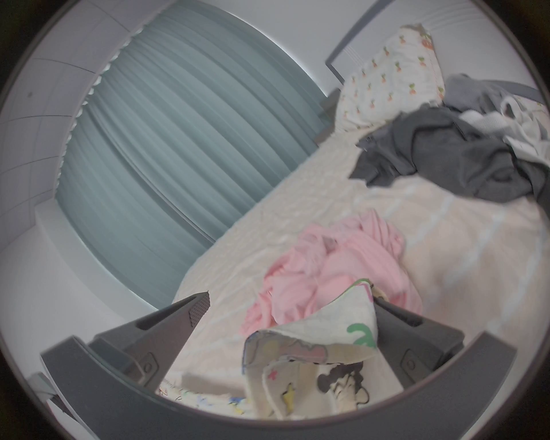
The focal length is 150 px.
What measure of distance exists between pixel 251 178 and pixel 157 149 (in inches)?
35.09

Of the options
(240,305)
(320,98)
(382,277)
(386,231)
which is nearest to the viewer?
(382,277)

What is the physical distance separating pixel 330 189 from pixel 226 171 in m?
0.984

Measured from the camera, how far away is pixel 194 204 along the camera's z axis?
1222 millimetres

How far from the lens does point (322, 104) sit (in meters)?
1.066

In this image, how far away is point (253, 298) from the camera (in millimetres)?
319

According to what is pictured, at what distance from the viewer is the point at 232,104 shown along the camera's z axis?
975 millimetres

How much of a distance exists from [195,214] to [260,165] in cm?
72.8

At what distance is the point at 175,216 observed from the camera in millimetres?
1232

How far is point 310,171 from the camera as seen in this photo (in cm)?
67.8

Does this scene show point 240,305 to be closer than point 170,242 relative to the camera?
Yes

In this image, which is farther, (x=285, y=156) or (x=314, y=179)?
(x=285, y=156)

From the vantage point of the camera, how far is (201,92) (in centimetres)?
89.7

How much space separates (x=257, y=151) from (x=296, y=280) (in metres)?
1.157

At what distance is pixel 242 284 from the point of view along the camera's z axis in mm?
400

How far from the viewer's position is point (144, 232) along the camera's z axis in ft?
4.062

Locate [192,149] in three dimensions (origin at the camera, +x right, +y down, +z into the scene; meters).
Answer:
(-0.679, -0.579, 1.060)

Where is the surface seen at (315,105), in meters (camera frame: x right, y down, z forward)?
(0.373, -1.034, 1.111)

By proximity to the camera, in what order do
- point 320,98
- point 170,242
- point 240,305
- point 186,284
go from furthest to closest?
point 170,242
point 320,98
point 186,284
point 240,305

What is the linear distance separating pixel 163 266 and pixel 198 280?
3.539 ft

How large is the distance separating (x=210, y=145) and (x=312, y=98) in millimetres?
996

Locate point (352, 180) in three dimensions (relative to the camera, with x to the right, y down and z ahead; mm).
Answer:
(212, -108, 366)
